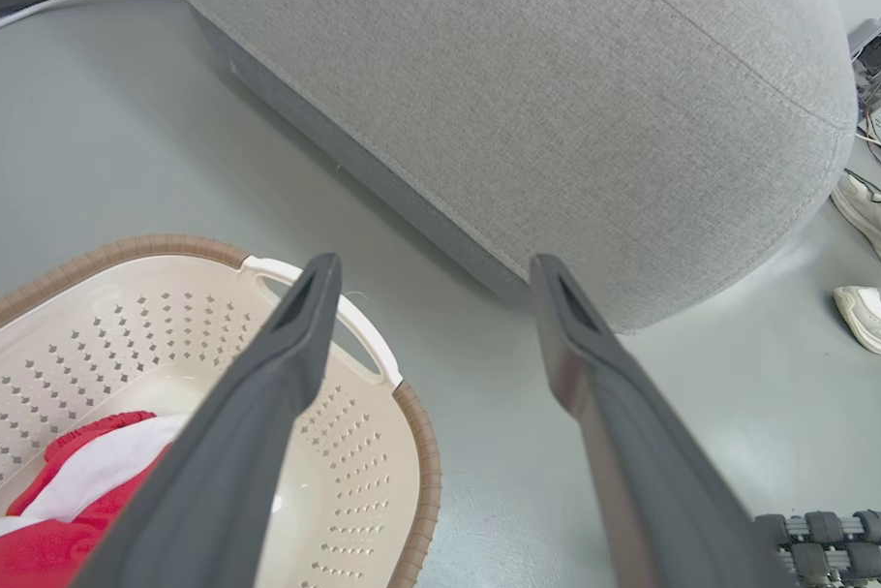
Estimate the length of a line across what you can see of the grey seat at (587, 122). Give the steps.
Real size ≈ 39.7 cm
Edges: (289, 122), (854, 122)
Size in the image = 854 - 289 = 565 px
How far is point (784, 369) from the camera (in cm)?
58.2
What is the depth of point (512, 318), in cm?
46.3
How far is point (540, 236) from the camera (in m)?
0.330
